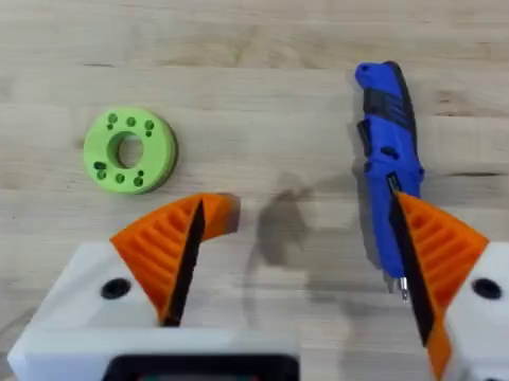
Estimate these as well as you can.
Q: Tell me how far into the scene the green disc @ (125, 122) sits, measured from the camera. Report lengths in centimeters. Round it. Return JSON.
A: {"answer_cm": 39}
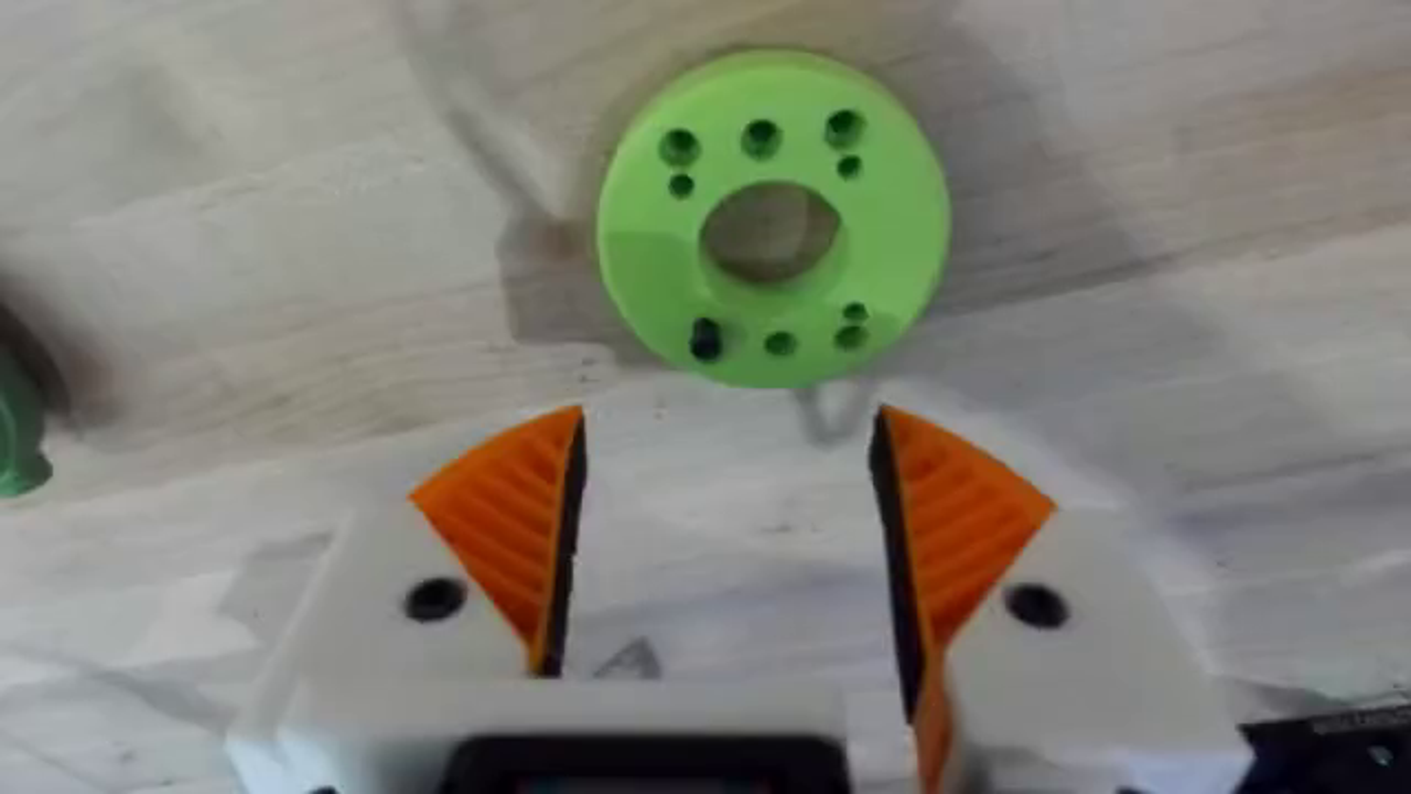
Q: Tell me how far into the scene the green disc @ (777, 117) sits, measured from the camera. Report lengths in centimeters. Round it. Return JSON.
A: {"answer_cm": 18}
